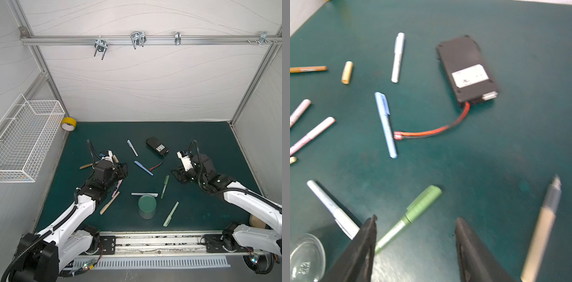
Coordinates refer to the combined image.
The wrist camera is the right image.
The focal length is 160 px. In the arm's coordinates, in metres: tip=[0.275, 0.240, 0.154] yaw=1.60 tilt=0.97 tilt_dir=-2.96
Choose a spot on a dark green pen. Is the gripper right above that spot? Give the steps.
Dark green pen: pixel (408, 217)
Spot straight below the gripper: (435, 226)
Error right in the image ~ -0.036 m
Error up in the image ~ 0.010 m
Image right, in the arm's axes = (cos(yaw), sin(yaw)) = (cos(1.60), sin(1.60)) = (-0.029, 1.000)
Image up, in the arm's axes = (-sin(yaw), cos(yaw)) = (-1.000, -0.029)
Move = error right * image right + error up * image up = -0.036 * (-0.029, 1.000) + 0.010 * (-1.000, -0.029) = (-0.009, -0.036) m
Goal = tip + move = (0.275, 0.240) + (-0.009, -0.036) = (0.266, 0.204) m
Distance to move = sqrt((-0.009)**2 + (-0.036)**2) = 0.037 m
Lined up (within 0.02 m)? 0.037 >= 0.02, so no
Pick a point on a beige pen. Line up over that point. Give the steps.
Beige pen: pixel (543, 225)
Spot straight below the gripper: (435, 226)
Error right in the image ~ 0.125 m
Error up in the image ~ 0.000 m
Image right, in the arm's axes = (cos(yaw), sin(yaw)) = (cos(1.60), sin(1.60)) = (-0.029, 1.000)
Image up, in the arm's axes = (-sin(yaw), cos(yaw)) = (-1.000, -0.029)
Move = error right * image right + error up * image up = 0.125 * (-0.029, 1.000) + 0.000 * (-1.000, -0.029) = (-0.004, 0.125) m
Goal = tip + move = (0.275, 0.240) + (-0.004, 0.125) = (0.271, 0.365) m
Distance to move = sqrt((-0.004)**2 + 0.125**2) = 0.125 m
Lined up already (within 0.02 m)? 0.125 >= 0.02, so no
